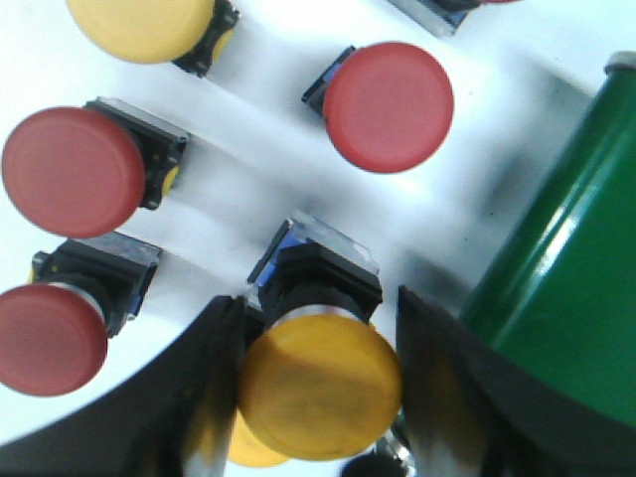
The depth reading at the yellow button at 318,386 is 107 mm.
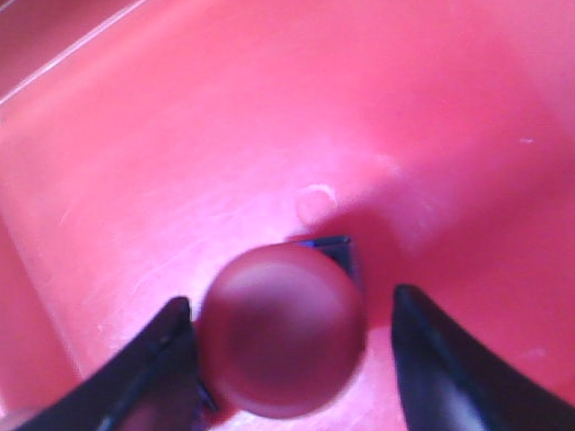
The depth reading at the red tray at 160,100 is 210 mm.
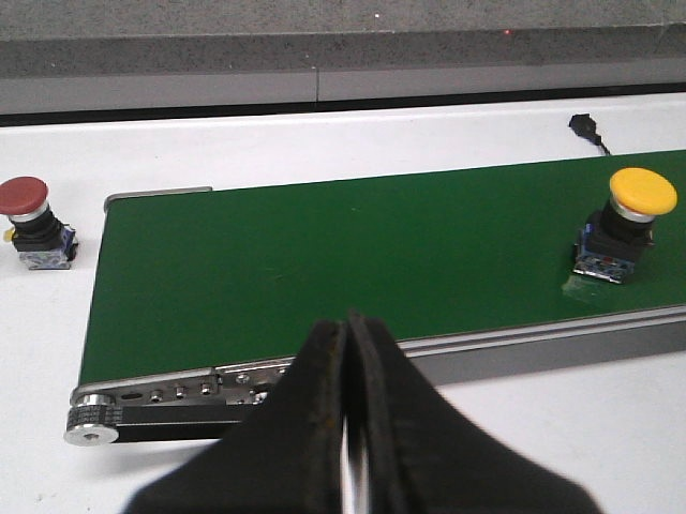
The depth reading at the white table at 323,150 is 548 mm.
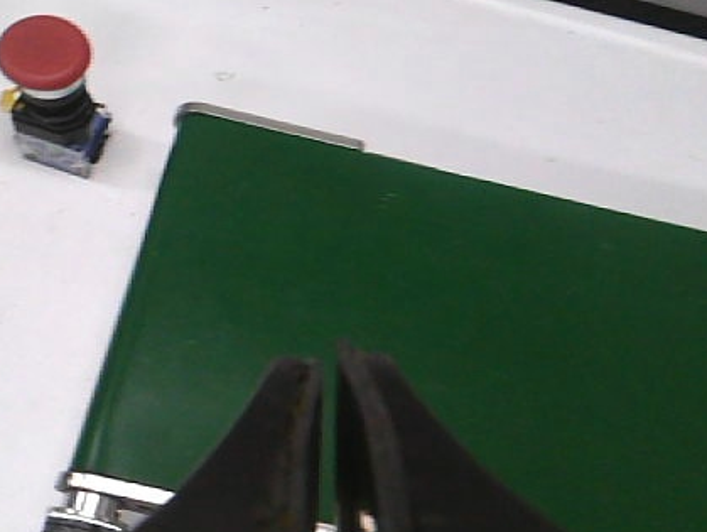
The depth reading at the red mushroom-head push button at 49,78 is 330 mm.
